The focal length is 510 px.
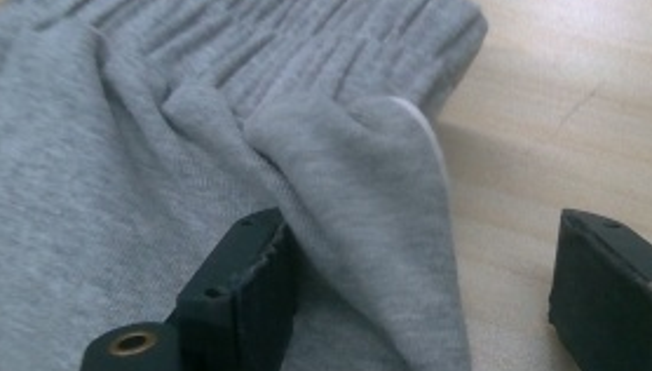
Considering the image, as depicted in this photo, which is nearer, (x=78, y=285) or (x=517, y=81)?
(x=78, y=285)

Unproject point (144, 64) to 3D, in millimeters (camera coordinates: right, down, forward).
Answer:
(-45, -30, 133)

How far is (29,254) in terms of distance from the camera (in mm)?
107

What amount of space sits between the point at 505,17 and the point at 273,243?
0.376 feet

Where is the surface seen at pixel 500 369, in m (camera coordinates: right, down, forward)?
(0.038, 0.040, 0.106)

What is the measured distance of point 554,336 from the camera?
0.106m

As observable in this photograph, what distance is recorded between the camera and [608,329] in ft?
0.234

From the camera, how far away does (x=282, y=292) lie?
3.46 inches

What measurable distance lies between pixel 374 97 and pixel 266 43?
0.146ft

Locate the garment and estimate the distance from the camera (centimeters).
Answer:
(57, 184), 11.2 centimeters

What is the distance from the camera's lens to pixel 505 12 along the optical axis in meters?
0.158

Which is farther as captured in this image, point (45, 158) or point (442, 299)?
point (45, 158)

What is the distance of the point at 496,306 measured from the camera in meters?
0.113

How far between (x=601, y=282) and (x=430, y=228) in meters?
0.028

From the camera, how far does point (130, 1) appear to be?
5.98 inches

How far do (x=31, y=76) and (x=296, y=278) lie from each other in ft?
0.292

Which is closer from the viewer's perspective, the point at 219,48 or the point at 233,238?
the point at 233,238

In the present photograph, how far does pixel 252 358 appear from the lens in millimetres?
72
